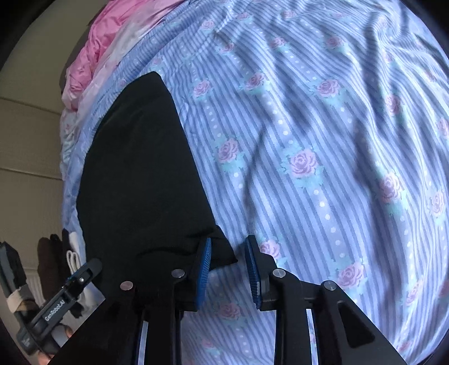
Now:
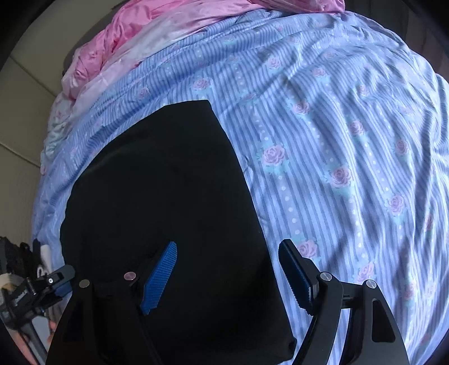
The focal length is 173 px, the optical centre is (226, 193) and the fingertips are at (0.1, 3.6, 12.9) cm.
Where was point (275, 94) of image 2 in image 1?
[207, 47]
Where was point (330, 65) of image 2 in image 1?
[254, 7]
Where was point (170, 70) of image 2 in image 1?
[137, 61]
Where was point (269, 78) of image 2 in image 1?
[205, 38]
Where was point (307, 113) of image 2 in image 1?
[232, 50]
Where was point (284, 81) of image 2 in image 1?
[214, 35]
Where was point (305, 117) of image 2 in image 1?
[229, 53]
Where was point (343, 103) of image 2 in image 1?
[265, 30]
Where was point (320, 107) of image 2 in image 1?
[241, 41]
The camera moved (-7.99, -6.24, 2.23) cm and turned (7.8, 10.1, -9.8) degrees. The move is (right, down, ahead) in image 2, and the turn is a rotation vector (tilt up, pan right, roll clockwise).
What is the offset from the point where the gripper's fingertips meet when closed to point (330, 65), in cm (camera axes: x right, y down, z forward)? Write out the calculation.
Match in image 1: (254, 7)
Lens distortion: too large to triangulate
Depth ≈ 15.1 cm
Right of the camera ≈ 13.8 cm
Down from the camera ≈ -16.9 cm
Offset = (right, down, depth) - fingertips = (13.8, -16.9, 15.1) - (0.1, 3.6, 12.9) = (13.7, -20.5, 2.2) cm
Would closing now pinch that exact spot? no
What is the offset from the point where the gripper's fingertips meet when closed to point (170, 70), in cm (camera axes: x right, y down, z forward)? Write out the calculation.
Match in image 1: (137, 61)
Lens distortion: too large to triangulate
Depth ≈ 20.2 cm
Right of the camera ≈ -8.5 cm
Down from the camera ≈ -18.4 cm
Offset = (right, down, depth) - fingertips = (-8.5, -18.4, 20.2) - (0.1, 3.6, 12.9) = (-8.6, -22.0, 7.3) cm
Would closing now pinch that exact spot? no
